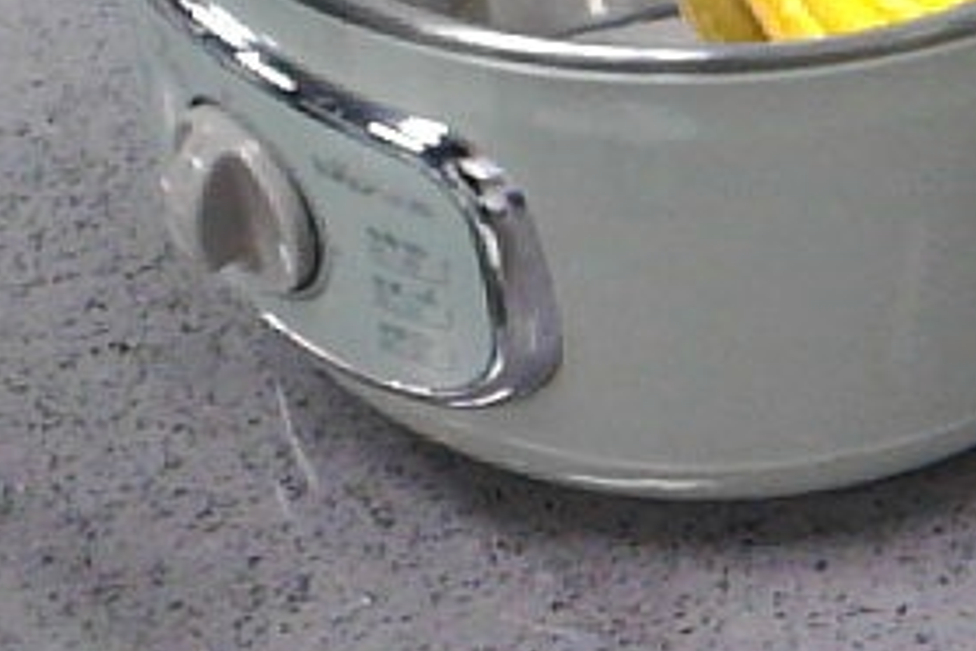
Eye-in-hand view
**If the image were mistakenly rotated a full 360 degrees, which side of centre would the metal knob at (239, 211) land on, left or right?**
left

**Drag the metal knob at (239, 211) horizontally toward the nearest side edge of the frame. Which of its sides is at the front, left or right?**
left

